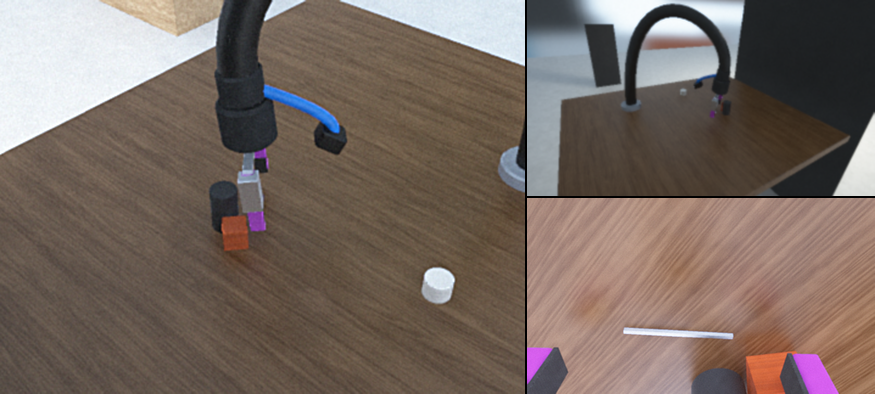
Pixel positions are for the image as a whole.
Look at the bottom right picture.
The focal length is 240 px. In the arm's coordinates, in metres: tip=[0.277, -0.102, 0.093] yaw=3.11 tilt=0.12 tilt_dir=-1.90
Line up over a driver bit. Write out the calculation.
Driver bit: pixel (677, 333)
Going straight down, the gripper lands at: (676, 336)
Gap right in the image ≈ 0.000 m
Gap up in the image ≈ 0.002 m
Image right, in the arm's axes = (cos(yaw), sin(yaw)) = (cos(3.11), sin(3.11)) = (-1.000, 0.032)
Image up, in the arm's axes = (-sin(yaw), cos(yaw)) = (-0.032, -1.000)
Move = gap right · image right + gap up · image up = 0.000 · (-1.000, 0.032) + 0.002 · (-0.032, -1.000) = (0.000, -0.002) m
Target = tip + move = (0.277, -0.102) + (0.000, -0.002) = (0.277, -0.104) m
Distance to move = √(0.000² + (-0.002)²) = 0.002 m
Lined up already (within 0.02 m)? 0.002 < 0.02, so yes
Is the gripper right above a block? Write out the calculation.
Block: pixel (765, 373)
Going straight down, the gripper lands at: (676, 336)
Gap right in the image ≈ 0.051 m
Gap up in the image ≈ -0.016 m
Image right, in the arm's axes = (cos(yaw), sin(yaw)) = (cos(3.11), sin(3.11)) = (-1.000, 0.032)
Image up, in the arm's axes = (-sin(yaw), cos(yaw)) = (-0.032, -1.000)
Move = gap right · image right + gap up · image up = 0.051 · (-1.000, 0.032) + (-0.016) · (-0.032, -1.000) = (-0.050, 0.018) m
Target = tip + move = (0.277, -0.102) + (-0.050, 0.018) = (0.227, -0.084) m
Distance to move = √((-0.050)² + 0.018²) = 0.053 m
Lined up (within 0.02 m)? 0.053 ≥ 0.02, so no
